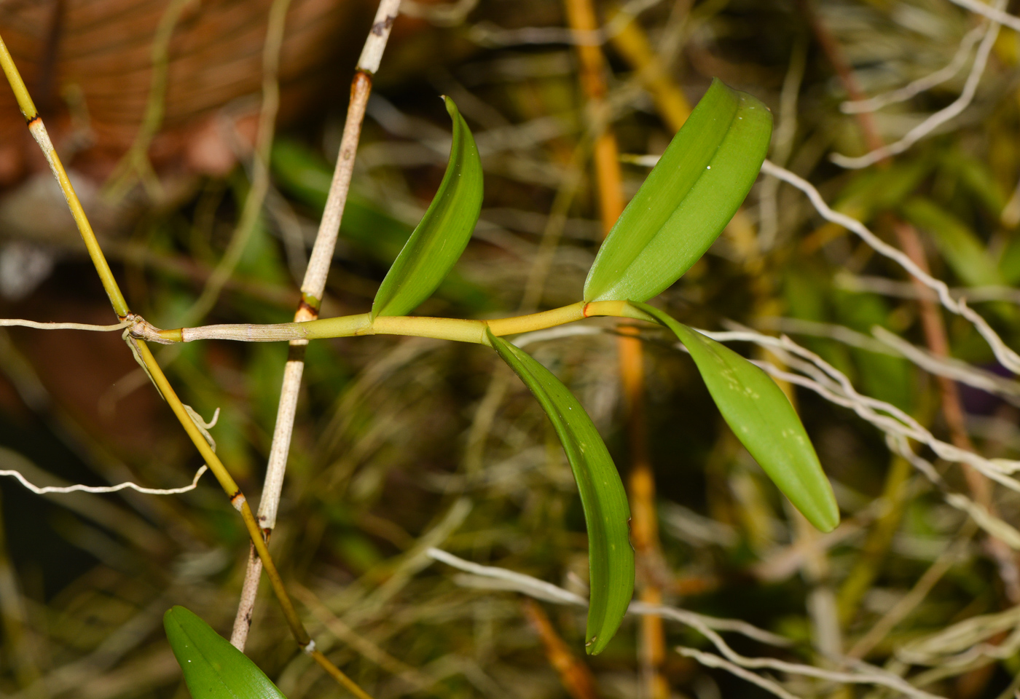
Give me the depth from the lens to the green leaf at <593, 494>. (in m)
Roughly 0.125 meters from the viewpoint.

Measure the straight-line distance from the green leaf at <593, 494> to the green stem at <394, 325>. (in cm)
They're about 4.3 centimeters apart.

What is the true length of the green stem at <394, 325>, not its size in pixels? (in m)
Estimated 0.085 meters.

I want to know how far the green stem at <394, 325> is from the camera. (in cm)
12.8 centimeters, roughly.

